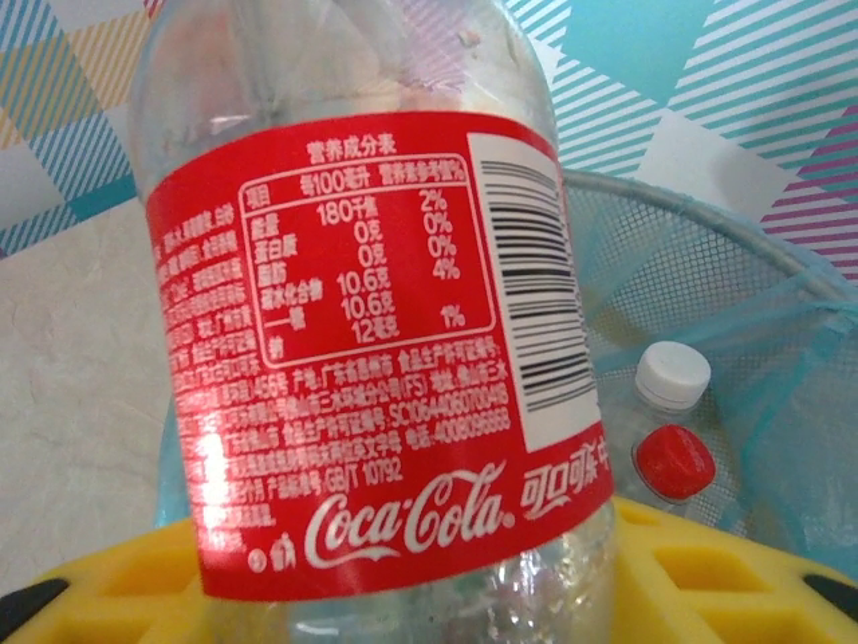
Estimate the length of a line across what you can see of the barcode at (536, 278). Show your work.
Actual span: about 3.5 cm
Endpoints: (511, 140), (565, 436)
Span in pixels = sqrt((565 - 511)^2 + (436 - 140)^2) = 301 px
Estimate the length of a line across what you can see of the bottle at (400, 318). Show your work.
Actual span: about 5.0 cm
Endpoints: (170, 355), (576, 290)
Span in pixels = sqrt((576 - 170)^2 + (355 - 290)^2) = 411 px
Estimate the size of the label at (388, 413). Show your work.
Actual span: about 4.7 cm
Endpoints: (341, 120), (416, 582)
Span in pixels = sqrt((416 - 341)^2 + (582 - 120)^2) = 468 px
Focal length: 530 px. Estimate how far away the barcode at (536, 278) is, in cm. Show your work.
Distance from the camera = focal length * actual span / span in pixels = 530 * 3.5 / 301 = 6.2 cm
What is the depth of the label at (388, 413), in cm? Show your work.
Distance from the camera = focal length * actual span / span in pixels = 530 * 4.7 / 468 = 5.3 cm
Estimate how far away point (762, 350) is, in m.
0.239
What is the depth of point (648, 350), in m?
0.259
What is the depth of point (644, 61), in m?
0.332
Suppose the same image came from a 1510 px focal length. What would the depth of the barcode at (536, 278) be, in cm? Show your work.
Distance from the camera = focal length * actual span / span in pixels = 1510 * 3.5 / 301 = 17.6 cm
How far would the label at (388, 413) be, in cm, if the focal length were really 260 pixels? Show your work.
Distance from the camera = focal length * actual span / span in pixels = 260 * 4.7 / 468 = 2.6 cm
